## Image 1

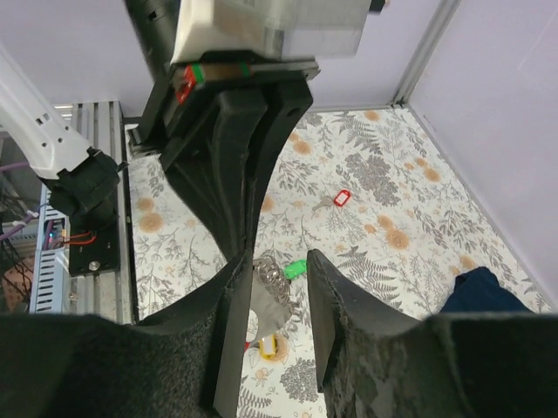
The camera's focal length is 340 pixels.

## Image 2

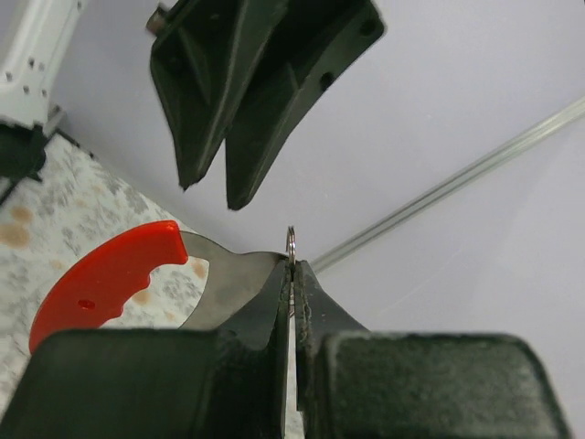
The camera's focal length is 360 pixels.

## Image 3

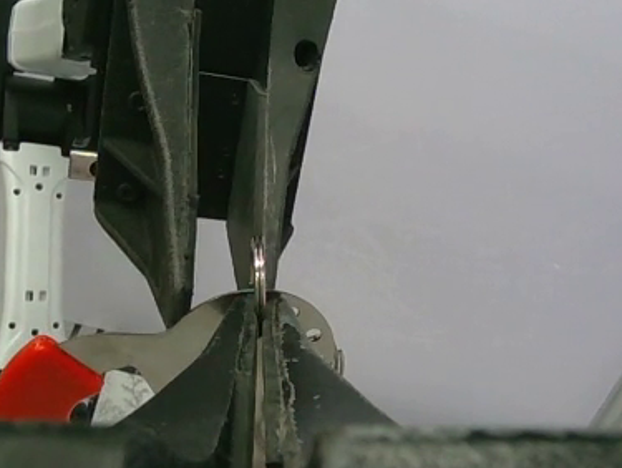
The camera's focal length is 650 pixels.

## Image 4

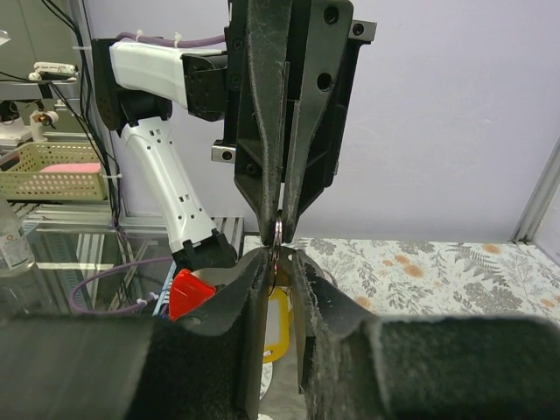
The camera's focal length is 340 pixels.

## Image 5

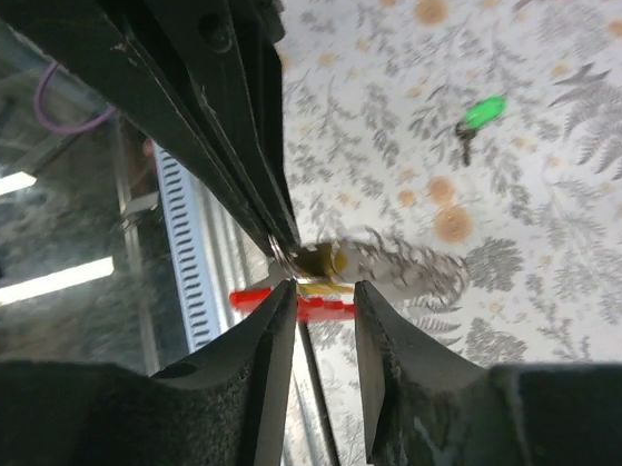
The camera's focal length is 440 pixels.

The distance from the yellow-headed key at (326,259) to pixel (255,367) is 9.6 cm.
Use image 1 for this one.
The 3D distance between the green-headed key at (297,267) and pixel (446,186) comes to 41.7 cm.
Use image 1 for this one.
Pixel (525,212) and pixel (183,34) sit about 75.3 cm from each other.
